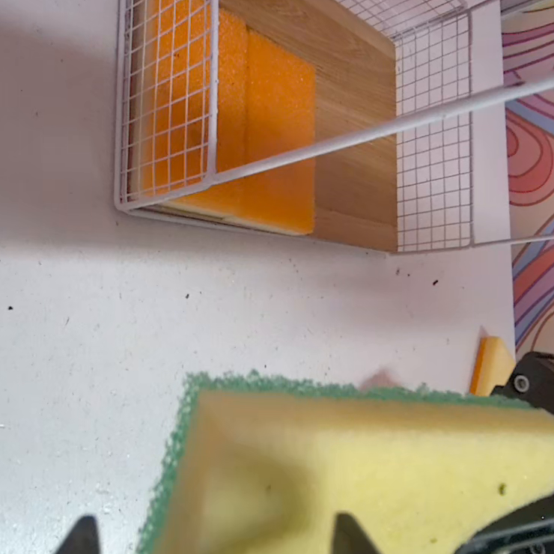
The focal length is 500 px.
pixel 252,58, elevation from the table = 3 cm
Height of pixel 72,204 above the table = 0 cm
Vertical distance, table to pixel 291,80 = 3 cm
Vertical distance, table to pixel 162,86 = 3 cm
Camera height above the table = 25 cm
